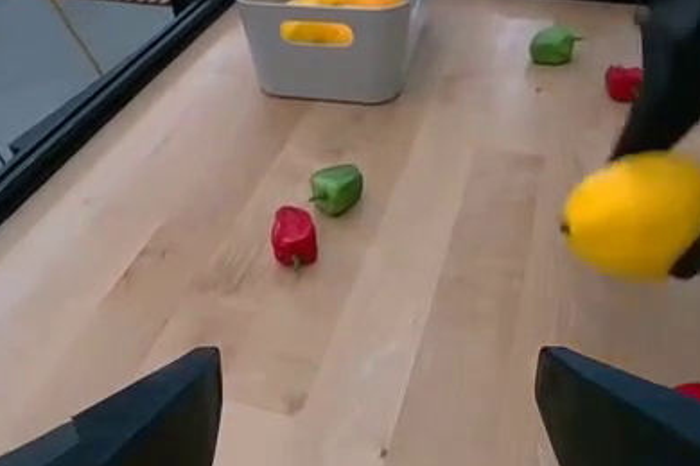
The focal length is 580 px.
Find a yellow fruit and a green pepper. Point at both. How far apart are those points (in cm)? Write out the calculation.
Yellow fruit: pixel (639, 210), depth ≈ 23.3 cm
Green pepper: pixel (336, 180), depth ≈ 38.1 cm
Gap across the image ≈ 12.6 cm
Depth gap = 38.1 − 23.3 = 14.8 cm
Total distance = √(gap across the image² + depth gap²) = √(12.6² + 14.8²) = 19.4 cm
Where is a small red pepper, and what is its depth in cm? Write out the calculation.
Location: (293, 230)
Edges: (294, 207), (294, 267)
Span in pixels = 267 − 207 = 60 px
Actual span ≈ 3.7 cm
Distance from the camera = focal length × actual span ÷ span in pixels = 580 × 3.7 ÷ 60 = 35.8 cm
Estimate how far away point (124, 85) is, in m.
0.51
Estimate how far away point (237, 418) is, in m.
0.29
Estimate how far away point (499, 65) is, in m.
0.52
